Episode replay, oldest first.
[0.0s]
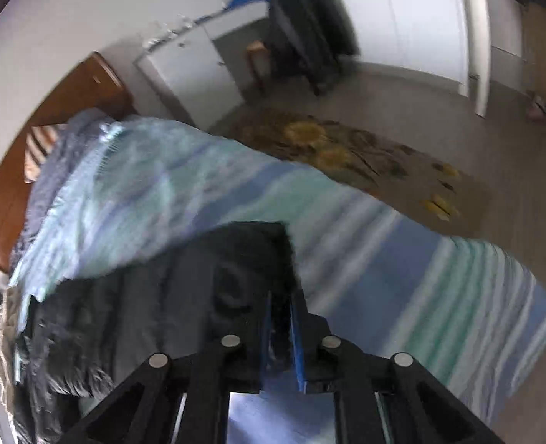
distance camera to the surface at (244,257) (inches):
7.2
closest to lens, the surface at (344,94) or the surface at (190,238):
surface at (190,238)
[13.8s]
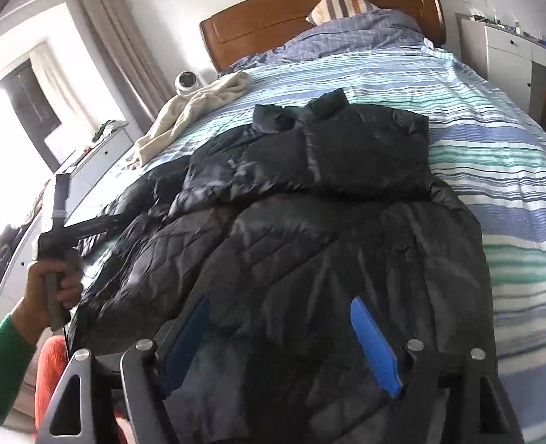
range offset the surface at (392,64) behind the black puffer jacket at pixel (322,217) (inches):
17.9
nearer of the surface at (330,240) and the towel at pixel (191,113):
surface at (330,240)
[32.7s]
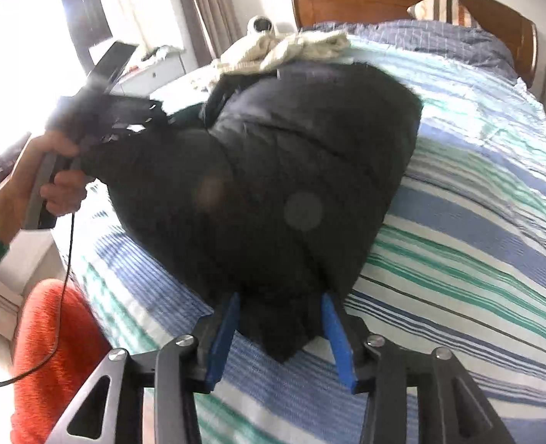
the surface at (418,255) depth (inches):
6.8
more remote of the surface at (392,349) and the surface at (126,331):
surface at (126,331)
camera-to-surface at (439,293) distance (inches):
5.8
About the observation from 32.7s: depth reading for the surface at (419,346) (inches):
5.0
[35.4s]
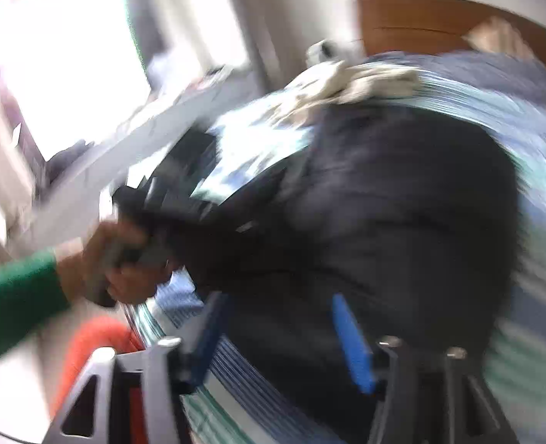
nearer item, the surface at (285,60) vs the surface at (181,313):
surface at (181,313)
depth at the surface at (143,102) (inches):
70.3
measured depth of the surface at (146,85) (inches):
75.4
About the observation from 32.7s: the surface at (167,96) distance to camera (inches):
24.4
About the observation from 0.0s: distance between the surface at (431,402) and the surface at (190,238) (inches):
8.6
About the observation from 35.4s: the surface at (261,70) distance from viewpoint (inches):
72.7
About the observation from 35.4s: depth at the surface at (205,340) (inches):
2.8
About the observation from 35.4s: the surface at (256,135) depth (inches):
22.0
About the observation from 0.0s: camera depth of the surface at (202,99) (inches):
52.0
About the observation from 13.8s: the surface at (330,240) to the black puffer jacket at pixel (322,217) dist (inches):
1.3
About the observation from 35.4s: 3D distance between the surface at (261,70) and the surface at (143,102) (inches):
45.1
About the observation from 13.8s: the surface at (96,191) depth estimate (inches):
28.2
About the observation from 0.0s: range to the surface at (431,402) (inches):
1.5
